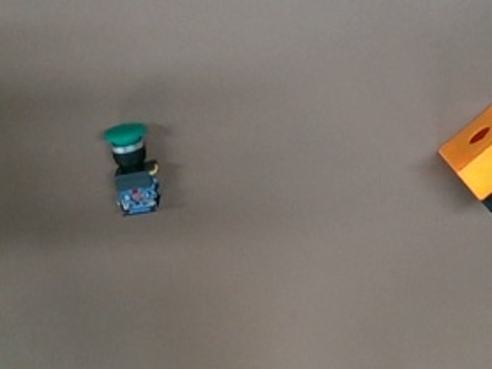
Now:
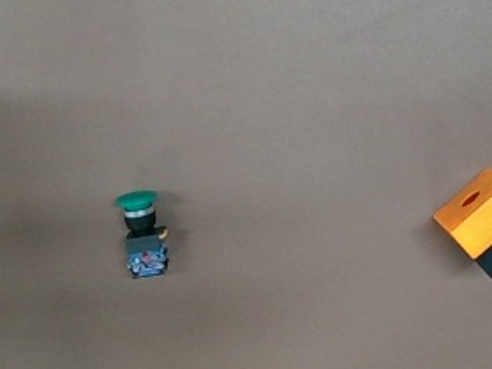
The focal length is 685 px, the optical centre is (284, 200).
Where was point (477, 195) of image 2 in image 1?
[486, 131]
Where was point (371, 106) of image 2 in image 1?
[376, 33]
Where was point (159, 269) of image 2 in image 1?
[150, 206]
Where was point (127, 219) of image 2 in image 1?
[116, 155]
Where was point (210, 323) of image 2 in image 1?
[205, 259]
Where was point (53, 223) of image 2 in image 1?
[37, 156]
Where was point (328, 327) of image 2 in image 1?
[326, 262]
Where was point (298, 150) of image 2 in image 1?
[297, 80]
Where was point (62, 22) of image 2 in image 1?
out of view
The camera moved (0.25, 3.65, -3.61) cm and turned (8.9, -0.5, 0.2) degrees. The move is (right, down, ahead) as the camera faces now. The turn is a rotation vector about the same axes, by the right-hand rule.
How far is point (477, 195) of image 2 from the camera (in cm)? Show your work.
In image 1: (486, 131)
Lens distortion: small
Corrected for the turn = (486, 131) rotated by (-8.9, 0.5, -0.2) degrees = (492, 237)
Disparity in y = 237 - 195 = 42 px
Pixels from centre = 237 - 200 = 37 px
Depth = (focal length * move down - pixels from centre * move ahead) / disparity = (685 * 3.65 - 37 * (-3.61)) / 42 = (2500.25 - (-133.57)) / 42 = 2633.82 / 42 = 62.7 cm
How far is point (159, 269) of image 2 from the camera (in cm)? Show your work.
In image 1: (150, 206)
Lens distortion: small
Corrected for the turn = (150, 206) rotated by (-8.9, 0.5, -0.2) degrees = (155, 314)
Disparity in y = 314 - 269 = 45 px
Pixels from centre = 314 - 200 = 114 px
Depth = (focal length * move down - pixels from centre * move ahead) / disparity = (685 * 3.65 - 114 * (-3.61)) / 45 = (2500.25 - (-411.54)) / 45 = 2911.79 / 45 = 64.7 cm
